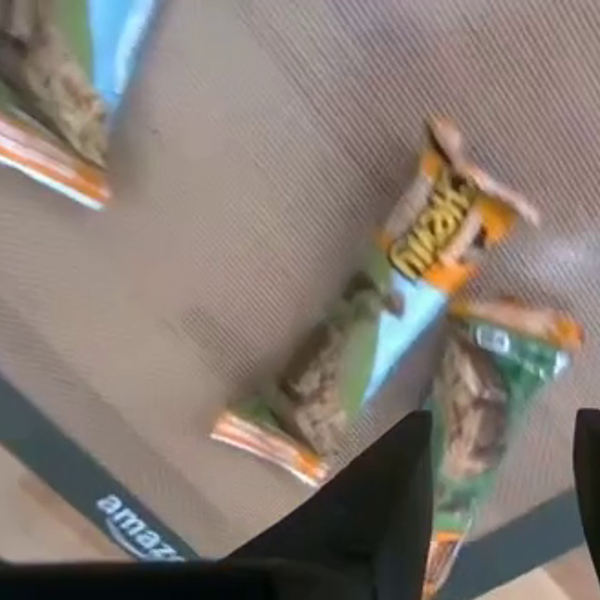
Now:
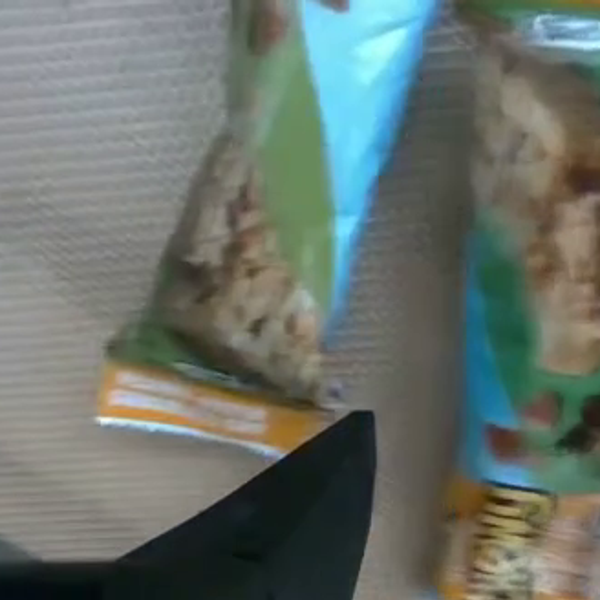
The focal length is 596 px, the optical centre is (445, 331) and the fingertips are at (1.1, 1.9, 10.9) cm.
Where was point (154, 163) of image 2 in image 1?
[271, 309]
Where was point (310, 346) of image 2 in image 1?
[336, 436]
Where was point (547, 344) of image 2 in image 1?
[446, 464]
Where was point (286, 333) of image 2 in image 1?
[327, 429]
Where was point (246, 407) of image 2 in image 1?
[288, 447]
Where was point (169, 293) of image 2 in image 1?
[277, 396]
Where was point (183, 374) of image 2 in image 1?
[265, 426]
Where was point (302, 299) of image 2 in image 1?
[340, 417]
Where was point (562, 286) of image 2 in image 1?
[458, 442]
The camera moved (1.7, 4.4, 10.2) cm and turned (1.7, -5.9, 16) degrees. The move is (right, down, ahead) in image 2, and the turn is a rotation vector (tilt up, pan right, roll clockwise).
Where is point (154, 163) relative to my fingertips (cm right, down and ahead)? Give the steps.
Match in image 1: (271, 309)
Lens distortion: small
Corrected for the turn = (271, 309) rotated by (-1.7, 5.9, -16) degrees = (338, 366)
Parallax in y = 366 - 163 = 203 px
Pixels from centre = 366 - 331 = 35 px
Depth = (focal length · move down - pixels from centre · move ahead) / parallax = (596 · 4.4 - 35 · 10.2) / 203 = (2622.4 - 357) / 203 = 2265.4 / 203 = 11.2 cm
Right of the camera = (x - centre x) · depth / focal length = (154 - 445) · 11.2 / 596 = -5.5 cm
Down from the camera = (y - centre y) · depth / focal length = (163 - 331) · 11.2 / 596 = -3.2 cm
From the fingertips = (right, down, depth) - fingertips = (-5.5, -3.2, 11.2) - (1.1, 1.9, 10.9) = (-6.6, -5.1, 0.3) cm
Would closing now pinch that exact spot? no
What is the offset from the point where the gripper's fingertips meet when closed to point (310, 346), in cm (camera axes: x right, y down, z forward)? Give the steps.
Match in image 1: (336, 436)
Lens distortion: small
Corrected for the turn = (336, 436) rotated by (-1.7, 5.9, -16) degrees = (432, 470)
Parallax in y = 470 - 346 = 124 px
Pixels from centre = 470 - 331 = 139 px
Depth = (focal length · move down - pixels from centre · move ahead) / parallax = (596 · 4.4 - 139 · 10.2) / 124 = (2622.4 - 1417.8) / 124 = 1204.6 / 124 = 9.7 cm
Right of the camera = (x - centre x) · depth / focal length = (310 - 445) · 9.7 / 596 = -2.2 cm
Down from the camera = (y - centre y) · depth / focal length = (346 - 331) · 9.7 / 596 = 0.2 cm
From the fingertips = (right, down, depth) - fingertips = (-2.2, 0.2, 9.7) - (1.1, 1.9, 10.9) = (-3.3, -1.7, -1.2) cm
Would closing now pinch that exact spot? no
